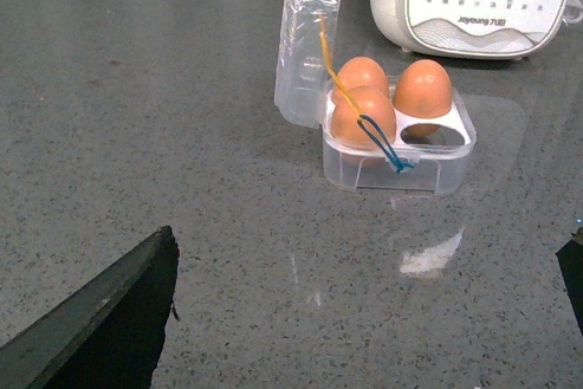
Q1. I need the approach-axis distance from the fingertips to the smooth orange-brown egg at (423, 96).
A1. Approximately 22.3 centimeters

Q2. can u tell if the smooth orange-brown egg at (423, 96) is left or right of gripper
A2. Right

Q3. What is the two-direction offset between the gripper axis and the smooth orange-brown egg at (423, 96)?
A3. Right 5.9 centimeters; down 6.4 centimeters

